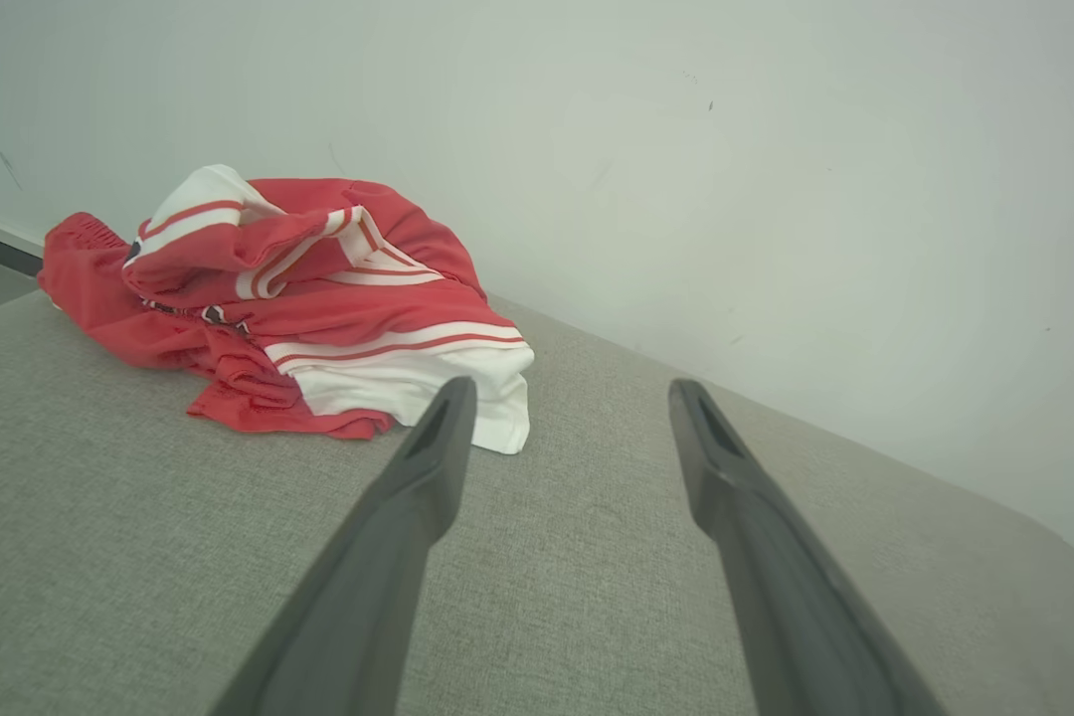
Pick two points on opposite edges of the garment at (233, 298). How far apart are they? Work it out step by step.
Physical size ≈ 26.6 cm
Opposite edges: (39, 282), (512, 322)
Size in the image = √((512 - 39)² + (322 - 282)²) = 475 px
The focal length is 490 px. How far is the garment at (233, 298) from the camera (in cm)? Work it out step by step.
Distance = focal length · physical size / size in the image = 490 · 26.6 / 475 = 27.4 cm
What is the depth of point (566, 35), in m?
0.526
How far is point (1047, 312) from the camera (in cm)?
62.6
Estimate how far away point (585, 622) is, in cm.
22.3
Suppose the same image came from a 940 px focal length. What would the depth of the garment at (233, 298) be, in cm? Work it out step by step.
Distance = focal length · physical size / size in the image = 940 · 26.6 / 475 = 52.6 cm
